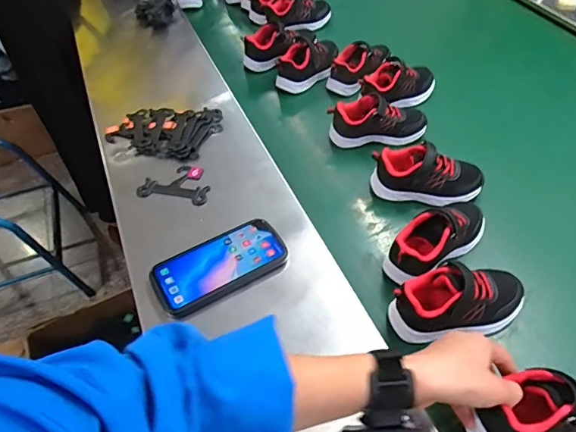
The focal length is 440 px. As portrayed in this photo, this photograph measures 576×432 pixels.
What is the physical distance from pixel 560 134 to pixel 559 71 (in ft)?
0.68

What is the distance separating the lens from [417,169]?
2.025 ft

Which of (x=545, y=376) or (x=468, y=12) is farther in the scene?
(x=468, y=12)

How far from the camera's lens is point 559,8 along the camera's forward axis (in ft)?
3.36

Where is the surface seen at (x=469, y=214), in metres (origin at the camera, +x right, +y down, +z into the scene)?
(0.245, -0.002, 0.579)

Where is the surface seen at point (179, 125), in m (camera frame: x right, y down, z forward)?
(-0.181, -0.152, 0.755)

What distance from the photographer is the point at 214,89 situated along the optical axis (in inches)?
47.87

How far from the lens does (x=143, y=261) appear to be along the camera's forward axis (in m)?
0.59

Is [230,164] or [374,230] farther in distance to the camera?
[230,164]

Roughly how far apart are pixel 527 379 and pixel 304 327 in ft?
0.77

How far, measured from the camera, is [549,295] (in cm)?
54.4

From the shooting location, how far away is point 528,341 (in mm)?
502

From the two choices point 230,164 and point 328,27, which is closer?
point 230,164

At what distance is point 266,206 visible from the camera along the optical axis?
62.4cm

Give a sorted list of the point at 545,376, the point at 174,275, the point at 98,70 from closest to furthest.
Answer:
the point at 545,376 < the point at 174,275 < the point at 98,70

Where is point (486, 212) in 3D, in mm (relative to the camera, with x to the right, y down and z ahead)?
(290, -5, 627)

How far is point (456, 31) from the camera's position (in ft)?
3.43

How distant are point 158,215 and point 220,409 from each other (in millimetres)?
378

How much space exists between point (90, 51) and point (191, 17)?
0.27 m

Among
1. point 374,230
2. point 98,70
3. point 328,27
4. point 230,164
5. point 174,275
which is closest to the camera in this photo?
point 174,275

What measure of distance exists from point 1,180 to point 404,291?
1.75 meters

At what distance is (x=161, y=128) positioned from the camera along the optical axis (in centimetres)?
75.6

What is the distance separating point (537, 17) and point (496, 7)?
96 millimetres
